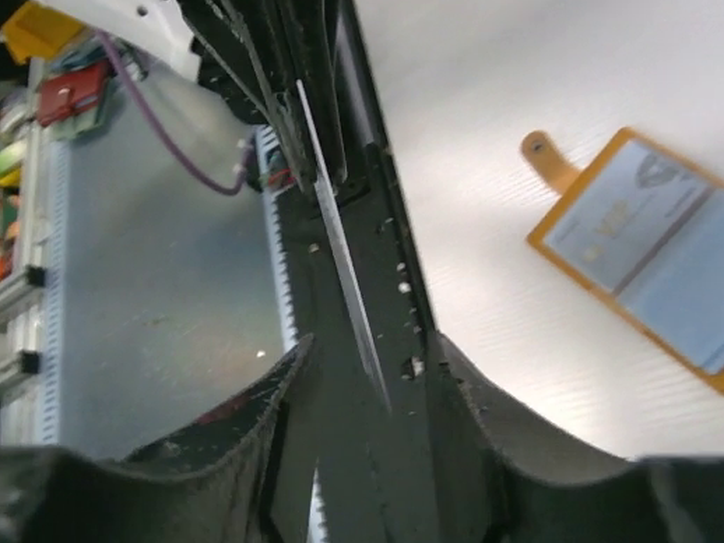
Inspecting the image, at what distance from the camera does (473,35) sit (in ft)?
1.526

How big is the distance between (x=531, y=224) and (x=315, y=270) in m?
0.194

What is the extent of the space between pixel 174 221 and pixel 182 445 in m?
0.589

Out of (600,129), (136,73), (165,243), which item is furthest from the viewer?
(136,73)

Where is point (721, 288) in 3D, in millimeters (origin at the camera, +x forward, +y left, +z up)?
(306, -209, -10)

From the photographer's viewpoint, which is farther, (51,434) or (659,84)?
(51,434)

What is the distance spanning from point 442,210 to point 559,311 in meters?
0.127

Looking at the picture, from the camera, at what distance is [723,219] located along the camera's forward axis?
315mm

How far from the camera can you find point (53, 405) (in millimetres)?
666

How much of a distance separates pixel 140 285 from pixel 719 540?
2.168 feet

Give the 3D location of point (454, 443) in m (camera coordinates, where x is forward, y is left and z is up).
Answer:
(0.086, -0.015, -0.027)

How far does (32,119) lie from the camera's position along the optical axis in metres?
0.932

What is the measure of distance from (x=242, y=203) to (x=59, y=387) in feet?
1.092

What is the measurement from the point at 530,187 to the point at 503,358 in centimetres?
12.7

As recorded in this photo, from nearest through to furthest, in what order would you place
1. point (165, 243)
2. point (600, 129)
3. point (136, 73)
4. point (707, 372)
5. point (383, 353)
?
point (707, 372) < point (600, 129) < point (383, 353) < point (165, 243) < point (136, 73)

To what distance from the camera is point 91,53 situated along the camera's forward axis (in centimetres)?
78.8

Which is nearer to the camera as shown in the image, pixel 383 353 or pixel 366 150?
pixel 383 353

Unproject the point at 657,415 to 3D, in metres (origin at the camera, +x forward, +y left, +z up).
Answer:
(0.313, -0.175, -0.085)

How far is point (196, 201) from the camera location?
61.7 centimetres

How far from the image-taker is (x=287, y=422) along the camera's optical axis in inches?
3.54

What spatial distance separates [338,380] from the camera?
44.5 cm

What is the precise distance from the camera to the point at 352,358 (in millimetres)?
442

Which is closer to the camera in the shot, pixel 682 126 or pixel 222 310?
pixel 682 126
